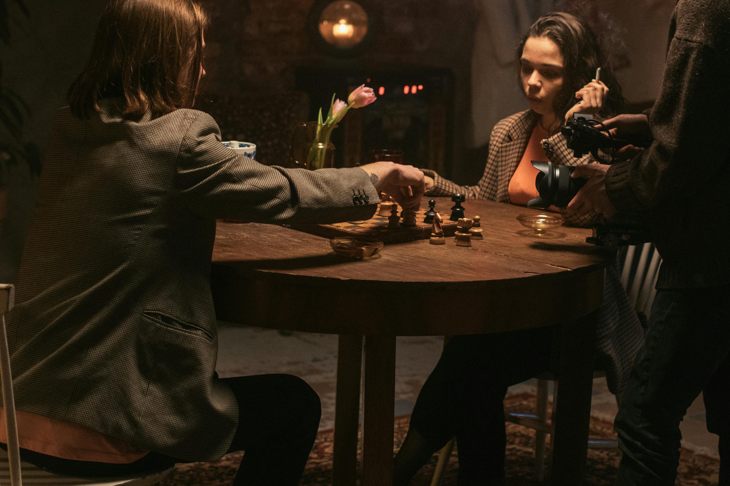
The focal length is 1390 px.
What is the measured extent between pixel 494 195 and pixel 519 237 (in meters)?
0.69

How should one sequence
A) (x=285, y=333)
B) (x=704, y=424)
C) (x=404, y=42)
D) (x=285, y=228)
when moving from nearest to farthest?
1. (x=285, y=228)
2. (x=704, y=424)
3. (x=285, y=333)
4. (x=404, y=42)

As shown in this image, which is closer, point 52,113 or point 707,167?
point 707,167

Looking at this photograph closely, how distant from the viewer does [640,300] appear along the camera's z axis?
3637 mm

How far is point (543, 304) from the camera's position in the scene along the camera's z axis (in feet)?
8.66

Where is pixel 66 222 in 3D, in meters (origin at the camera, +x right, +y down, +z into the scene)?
(-0.53, -0.04, 2.50)

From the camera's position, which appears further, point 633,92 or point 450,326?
point 633,92

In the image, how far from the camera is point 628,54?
725 cm

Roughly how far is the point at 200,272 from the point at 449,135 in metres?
4.11

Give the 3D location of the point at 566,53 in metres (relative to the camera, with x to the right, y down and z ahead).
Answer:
(0.52, -0.49, 3.53)

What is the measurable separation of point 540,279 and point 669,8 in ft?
16.9

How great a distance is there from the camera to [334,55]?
20.1ft

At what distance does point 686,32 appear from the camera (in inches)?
101

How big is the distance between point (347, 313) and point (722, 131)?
776mm

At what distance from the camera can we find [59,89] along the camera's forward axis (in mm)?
5891

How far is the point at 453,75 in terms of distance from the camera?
6526 millimetres

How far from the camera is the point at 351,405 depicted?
11.8 ft

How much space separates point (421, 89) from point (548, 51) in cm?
284

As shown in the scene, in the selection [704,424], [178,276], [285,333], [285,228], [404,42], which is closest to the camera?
[178,276]

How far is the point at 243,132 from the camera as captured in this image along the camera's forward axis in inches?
203

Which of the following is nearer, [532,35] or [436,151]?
[532,35]

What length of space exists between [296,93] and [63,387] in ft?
9.79

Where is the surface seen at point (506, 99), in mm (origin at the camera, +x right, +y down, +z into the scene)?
(653, -666, 6378)
